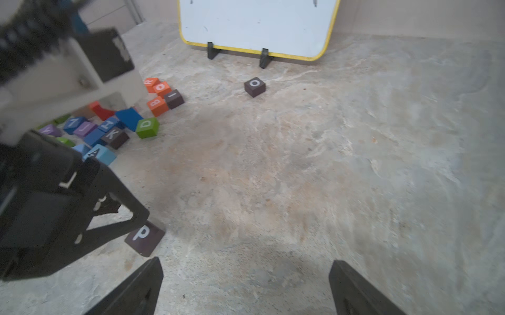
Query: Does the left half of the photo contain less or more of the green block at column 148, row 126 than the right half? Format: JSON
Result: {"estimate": "more"}
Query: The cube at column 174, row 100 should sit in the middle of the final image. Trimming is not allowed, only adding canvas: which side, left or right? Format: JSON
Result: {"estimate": "left"}
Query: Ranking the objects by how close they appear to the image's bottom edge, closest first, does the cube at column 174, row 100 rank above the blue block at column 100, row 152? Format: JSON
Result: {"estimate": "no"}
